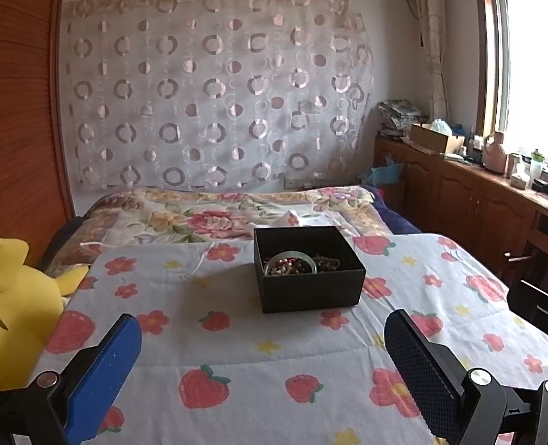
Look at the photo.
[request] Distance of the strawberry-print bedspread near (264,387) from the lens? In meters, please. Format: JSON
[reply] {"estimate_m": 0.25}
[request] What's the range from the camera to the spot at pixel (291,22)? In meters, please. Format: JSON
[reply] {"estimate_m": 1.80}
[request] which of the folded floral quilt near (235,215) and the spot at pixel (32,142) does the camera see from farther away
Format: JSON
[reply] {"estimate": "folded floral quilt near (235,215)"}
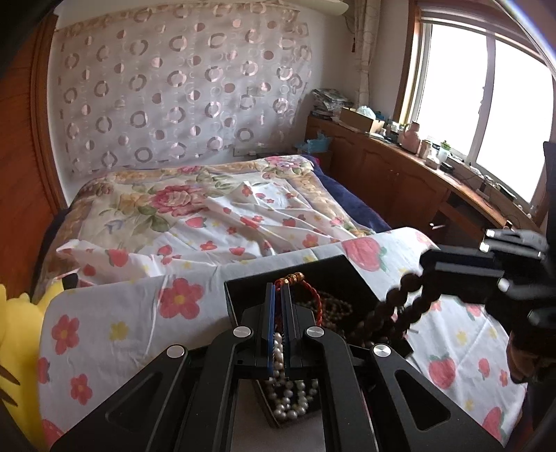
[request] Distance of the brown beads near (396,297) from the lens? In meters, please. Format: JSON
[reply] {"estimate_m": 0.11}
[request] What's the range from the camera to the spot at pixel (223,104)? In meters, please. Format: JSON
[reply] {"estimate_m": 1.50}
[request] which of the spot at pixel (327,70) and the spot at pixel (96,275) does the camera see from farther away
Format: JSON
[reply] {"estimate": "spot at pixel (327,70)"}
